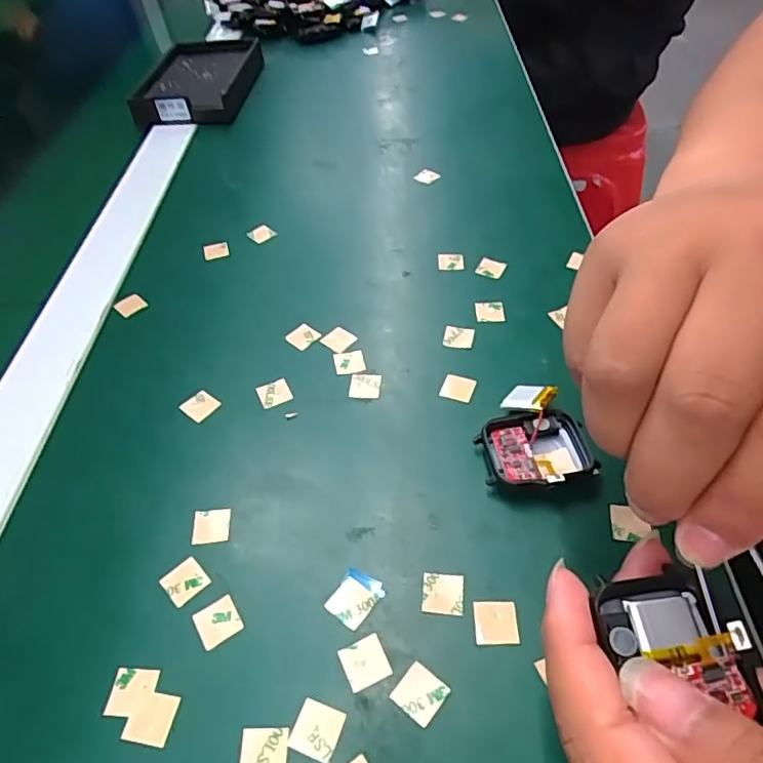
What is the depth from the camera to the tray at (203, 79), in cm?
54.1
